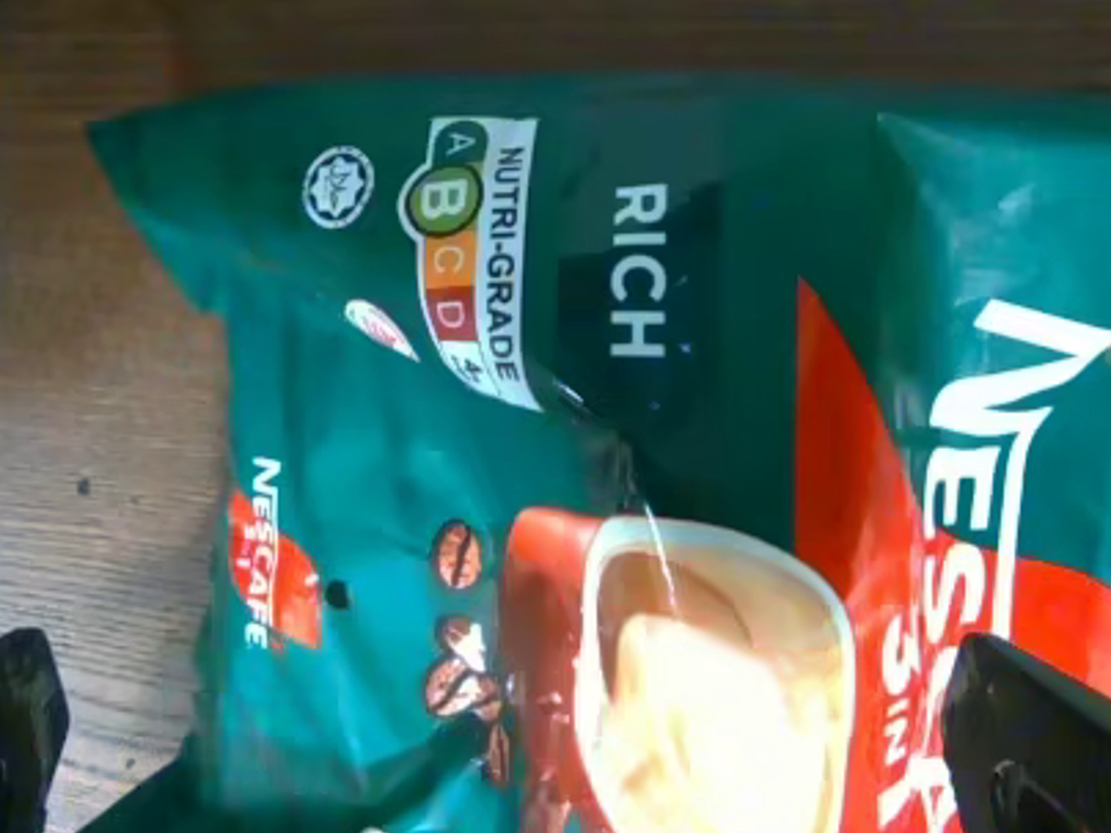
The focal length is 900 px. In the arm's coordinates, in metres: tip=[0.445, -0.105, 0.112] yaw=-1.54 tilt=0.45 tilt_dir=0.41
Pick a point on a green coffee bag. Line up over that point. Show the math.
Green coffee bag: at (735, 548)
Where the gripper would land: (554, 575)
Gap right in the picture ≈ 0.025 m
Gap up in the picture ≈ 0.010 m
Picture right, in the arm's axes = (cos(yaw), sin(yaw)) = (cos(-1.54), sin(-1.54)) = (0.031, -1.000)
Picture up, in the arm's axes = (-sin(yaw), cos(yaw)) = (1.000, 0.031)
Move = gap right × picture right + gap up × picture up = 0.025 × (0.031, -1.000) + 0.010 × (1.000, 0.031) = (0.011, -0.025) m
Target = tip + move = (0.445, -0.105) + (0.011, -0.025) = (0.456, -0.130) m
Length of the move = √(0.011² + (-0.025)²) = 0.027 m
Lined up before moving (within 0.02 m)? 0.027 ≥ 0.02, so no
